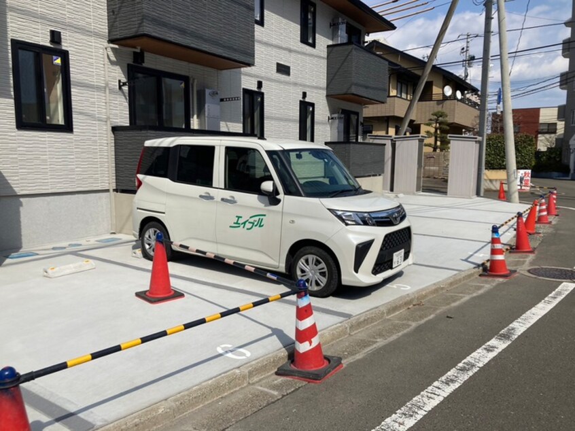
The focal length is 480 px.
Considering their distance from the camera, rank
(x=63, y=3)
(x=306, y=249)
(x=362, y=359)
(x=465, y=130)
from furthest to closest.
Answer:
1. (x=465, y=130)
2. (x=63, y=3)
3. (x=306, y=249)
4. (x=362, y=359)

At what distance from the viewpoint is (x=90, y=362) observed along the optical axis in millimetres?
4090

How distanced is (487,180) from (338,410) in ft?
78.7

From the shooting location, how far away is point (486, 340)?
15.9ft

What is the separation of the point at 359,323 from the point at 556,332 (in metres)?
2.06

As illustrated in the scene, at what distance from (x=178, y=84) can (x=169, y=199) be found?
513cm

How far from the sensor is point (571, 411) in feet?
11.3

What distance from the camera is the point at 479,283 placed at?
721 cm

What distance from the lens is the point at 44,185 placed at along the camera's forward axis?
866 centimetres

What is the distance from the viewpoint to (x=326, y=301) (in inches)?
229

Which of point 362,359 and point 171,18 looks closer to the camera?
point 362,359

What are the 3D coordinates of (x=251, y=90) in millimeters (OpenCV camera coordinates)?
(-1036, -3554, 13633)

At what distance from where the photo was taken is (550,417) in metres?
3.37

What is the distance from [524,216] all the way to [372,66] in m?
7.75

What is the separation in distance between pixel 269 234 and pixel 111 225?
5079 millimetres

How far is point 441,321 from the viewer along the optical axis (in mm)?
5457

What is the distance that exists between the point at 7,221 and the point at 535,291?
8439 millimetres

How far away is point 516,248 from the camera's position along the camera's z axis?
9547 mm

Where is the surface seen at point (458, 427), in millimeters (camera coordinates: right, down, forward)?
(1159, 1440, 3242)

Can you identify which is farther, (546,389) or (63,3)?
(63,3)

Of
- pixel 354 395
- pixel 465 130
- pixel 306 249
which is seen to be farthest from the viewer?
pixel 465 130

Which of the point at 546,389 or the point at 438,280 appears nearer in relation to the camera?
the point at 546,389

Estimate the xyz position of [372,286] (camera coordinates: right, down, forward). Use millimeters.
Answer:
(1156, 970, 6535)
